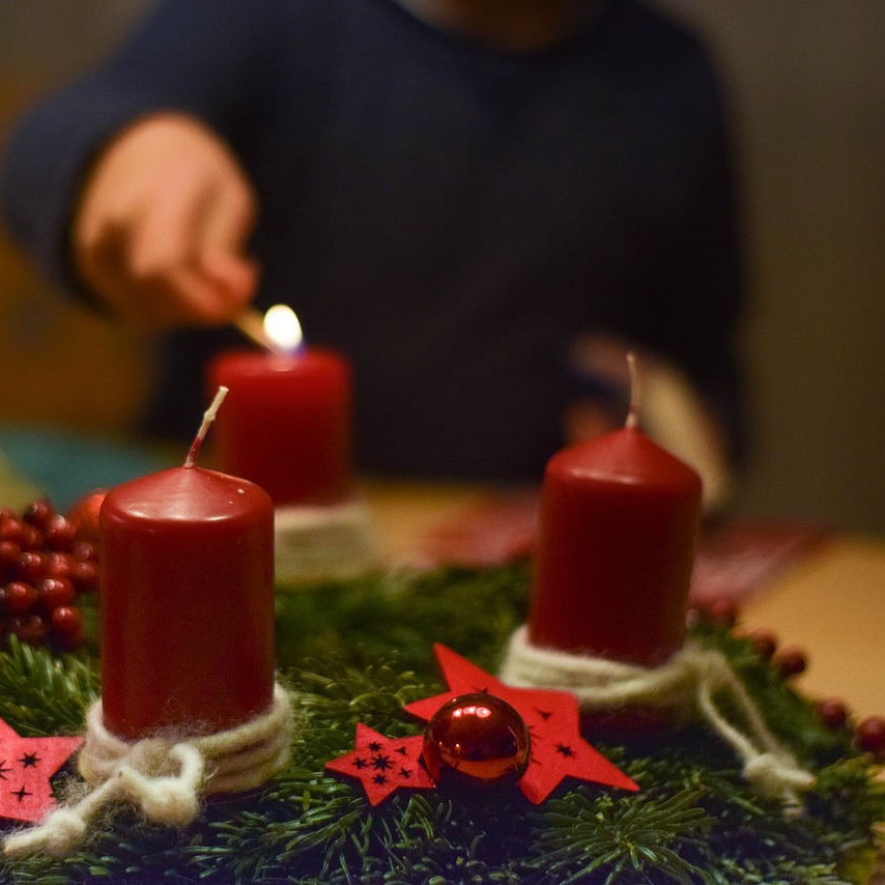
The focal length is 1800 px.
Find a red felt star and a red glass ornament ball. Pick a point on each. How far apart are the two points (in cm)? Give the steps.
Red felt star: pixel (543, 728), depth ≈ 53.1 cm
Red glass ornament ball: pixel (477, 743), depth ≈ 50.2 cm
Difference across the image ≈ 2.3 cm
Depth difference = 53.1 − 50.2 = 2.9 cm
Total distance = √(difference across the image² + depth difference²) = √(2.3² + 2.9²) = 3.7 cm
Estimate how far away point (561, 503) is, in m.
0.56
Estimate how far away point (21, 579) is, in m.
0.58
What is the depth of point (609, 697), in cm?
55.0
